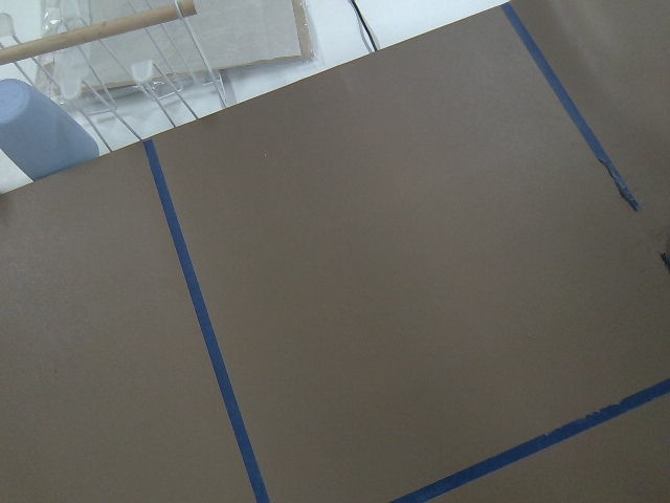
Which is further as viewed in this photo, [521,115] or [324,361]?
[521,115]

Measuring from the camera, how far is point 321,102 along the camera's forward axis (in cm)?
49.8

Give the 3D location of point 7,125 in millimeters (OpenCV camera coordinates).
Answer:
(-297, -117, 440)

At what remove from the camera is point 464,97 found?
1.606 feet

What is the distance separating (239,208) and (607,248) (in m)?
0.342

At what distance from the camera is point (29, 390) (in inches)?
17.03

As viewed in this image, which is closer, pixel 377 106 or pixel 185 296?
pixel 185 296

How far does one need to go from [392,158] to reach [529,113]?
14.4cm

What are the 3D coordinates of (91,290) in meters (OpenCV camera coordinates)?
(-0.228, 0.034, 0.456)

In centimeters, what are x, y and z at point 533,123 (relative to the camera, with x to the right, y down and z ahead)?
(19.4, -12.9, 47.8)

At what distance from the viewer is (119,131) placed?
0.591 m

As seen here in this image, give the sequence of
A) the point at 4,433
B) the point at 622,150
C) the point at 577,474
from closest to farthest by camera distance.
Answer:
the point at 577,474
the point at 4,433
the point at 622,150

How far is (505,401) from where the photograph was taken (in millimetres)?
408

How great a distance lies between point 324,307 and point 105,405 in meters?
0.209

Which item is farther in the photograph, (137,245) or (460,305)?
(137,245)

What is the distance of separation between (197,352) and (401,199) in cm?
23.4

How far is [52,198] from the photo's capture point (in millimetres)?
484

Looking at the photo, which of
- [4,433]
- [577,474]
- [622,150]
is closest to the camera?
[577,474]

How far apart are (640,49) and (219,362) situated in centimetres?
51.7

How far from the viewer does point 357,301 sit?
0.439 meters

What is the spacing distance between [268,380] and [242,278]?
0.316 feet

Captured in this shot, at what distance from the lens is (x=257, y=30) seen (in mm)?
636

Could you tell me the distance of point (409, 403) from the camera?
1.351 feet
